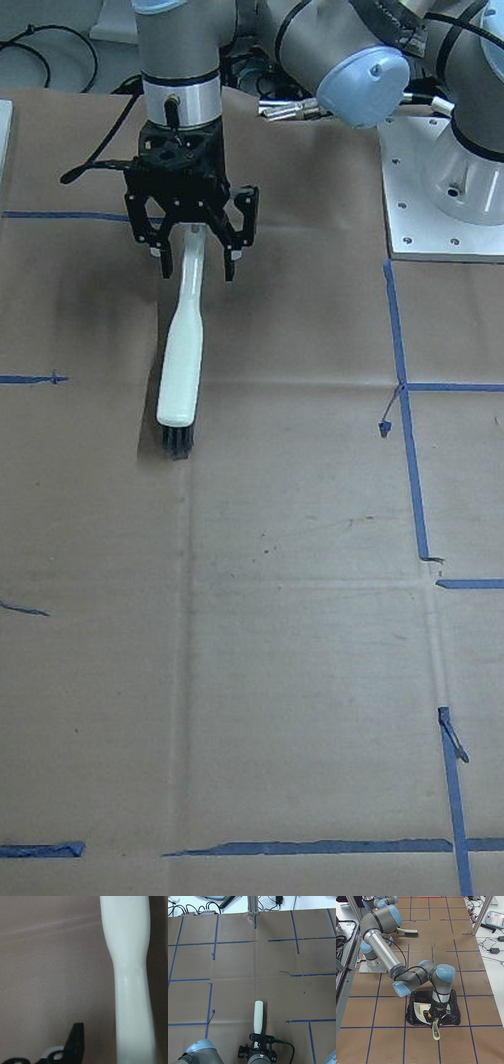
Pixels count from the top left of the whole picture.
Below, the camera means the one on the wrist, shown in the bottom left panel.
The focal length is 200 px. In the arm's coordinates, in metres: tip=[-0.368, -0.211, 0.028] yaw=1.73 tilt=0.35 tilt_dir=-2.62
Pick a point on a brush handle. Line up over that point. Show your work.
Brush handle: pixel (125, 932)
Spot straight below the gripper: (128, 1032)
Offset right in the image ~ 0.002 m
Offset up in the image ~ 0.074 m
Image right, in the arm's axes = (cos(yaw), sin(yaw)) = (cos(1.73), sin(1.73)) = (-0.159, 0.987)
Image up, in the arm's axes = (-sin(yaw), cos(yaw)) = (-0.987, -0.159)
Move = offset right * image right + offset up * image up = 0.002 * (-0.159, 0.987) + 0.074 * (-0.987, -0.159) = (-0.073, -0.010) m
Target = tip + move = (-0.368, -0.211) + (-0.073, -0.010) = (-0.441, -0.221) m
Length of the move = sqrt((-0.073)**2 + (-0.010)**2) = 0.074 m
Lined up already (within 0.02 m)? 0.074 >= 0.02, so no
